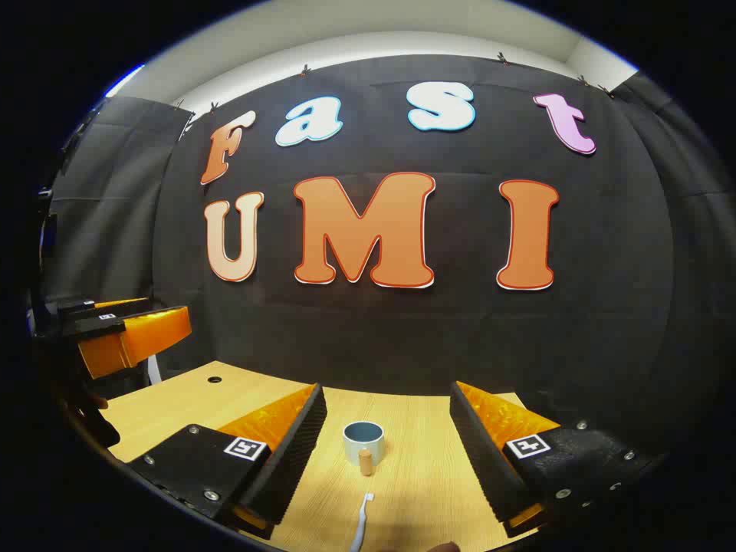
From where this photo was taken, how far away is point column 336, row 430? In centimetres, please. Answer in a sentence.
Point column 336, row 430 has a depth from the camera of 45.6 centimetres.
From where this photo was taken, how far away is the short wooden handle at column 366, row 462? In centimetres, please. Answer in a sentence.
The short wooden handle at column 366, row 462 has a depth from the camera of 28.1 centimetres.
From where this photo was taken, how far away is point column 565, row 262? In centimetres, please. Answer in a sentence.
Point column 565, row 262 has a depth from the camera of 46.4 centimetres.
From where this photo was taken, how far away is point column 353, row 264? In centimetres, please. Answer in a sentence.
Point column 353, row 264 has a depth from the camera of 60.0 centimetres.
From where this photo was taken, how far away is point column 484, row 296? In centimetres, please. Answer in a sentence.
Point column 484, row 296 has a depth from the camera of 53.2 centimetres.
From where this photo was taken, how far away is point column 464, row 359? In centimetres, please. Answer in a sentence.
Point column 464, row 359 has a depth from the camera of 56.3 centimetres.
